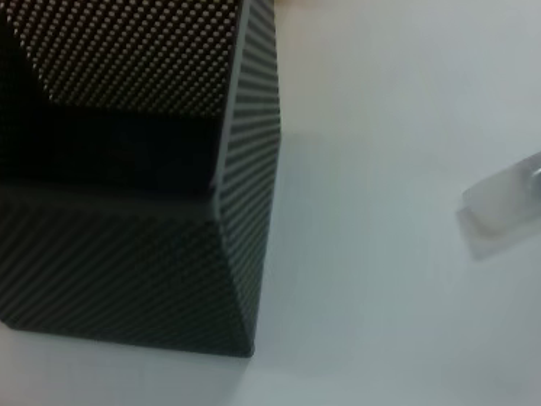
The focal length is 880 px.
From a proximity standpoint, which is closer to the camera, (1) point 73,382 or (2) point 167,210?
(2) point 167,210

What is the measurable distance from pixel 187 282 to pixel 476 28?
141 millimetres

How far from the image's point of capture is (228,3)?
21.8cm

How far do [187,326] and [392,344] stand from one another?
57mm

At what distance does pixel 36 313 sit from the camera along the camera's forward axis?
22.4 centimetres

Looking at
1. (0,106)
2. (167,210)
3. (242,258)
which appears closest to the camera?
(167,210)

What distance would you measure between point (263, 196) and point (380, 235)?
40 mm

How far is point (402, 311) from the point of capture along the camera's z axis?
0.242 m

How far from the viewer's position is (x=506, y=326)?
0.782 ft

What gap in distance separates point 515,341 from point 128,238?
119mm

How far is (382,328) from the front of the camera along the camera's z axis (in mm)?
240

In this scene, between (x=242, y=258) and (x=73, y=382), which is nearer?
(x=242, y=258)

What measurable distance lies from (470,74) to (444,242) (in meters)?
0.055

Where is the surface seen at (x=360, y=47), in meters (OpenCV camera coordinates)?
(0.028, -0.049, 0.279)

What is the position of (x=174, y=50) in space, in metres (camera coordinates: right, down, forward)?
(-0.026, -0.041, 0.237)

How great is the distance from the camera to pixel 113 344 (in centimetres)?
24.3

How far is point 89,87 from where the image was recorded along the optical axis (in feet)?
0.845

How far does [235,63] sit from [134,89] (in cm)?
10.1

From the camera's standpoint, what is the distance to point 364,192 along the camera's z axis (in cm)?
25.7

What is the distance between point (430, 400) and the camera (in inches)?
9.13

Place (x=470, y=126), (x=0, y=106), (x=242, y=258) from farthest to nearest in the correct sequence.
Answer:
(x=470, y=126)
(x=0, y=106)
(x=242, y=258)

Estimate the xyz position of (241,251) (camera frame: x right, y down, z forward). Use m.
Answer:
(-0.006, 0.011, 0.193)

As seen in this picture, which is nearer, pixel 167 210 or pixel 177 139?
pixel 167 210
